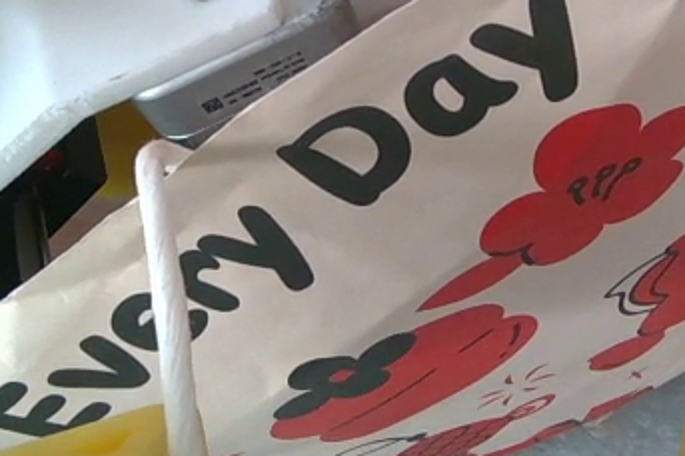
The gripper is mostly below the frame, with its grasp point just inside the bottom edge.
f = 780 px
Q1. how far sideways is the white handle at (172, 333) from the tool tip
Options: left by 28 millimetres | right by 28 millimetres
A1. left by 28 millimetres

